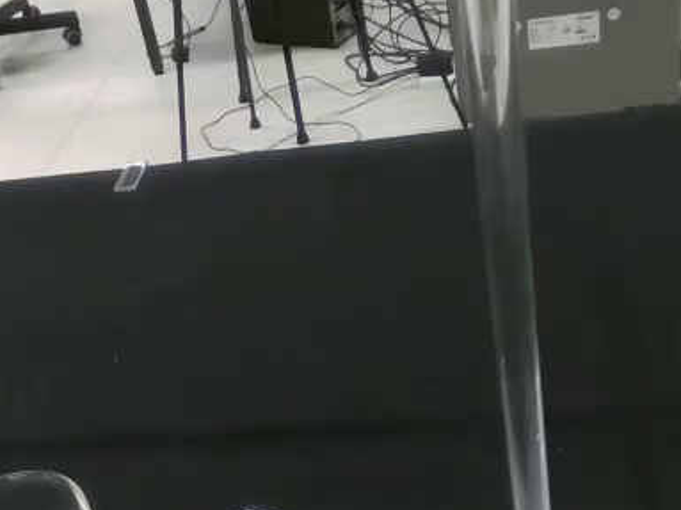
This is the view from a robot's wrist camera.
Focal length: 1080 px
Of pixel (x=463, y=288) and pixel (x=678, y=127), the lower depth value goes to pixel (x=463, y=288).
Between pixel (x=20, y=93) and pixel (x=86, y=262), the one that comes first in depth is pixel (x=86, y=262).
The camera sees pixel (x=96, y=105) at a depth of 299.1 cm.
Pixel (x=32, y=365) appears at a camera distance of 65.6 cm.
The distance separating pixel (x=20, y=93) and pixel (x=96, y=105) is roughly 32.4 cm.
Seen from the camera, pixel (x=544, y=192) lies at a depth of 74.2 cm.
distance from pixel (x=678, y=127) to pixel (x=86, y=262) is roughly 43.2 cm
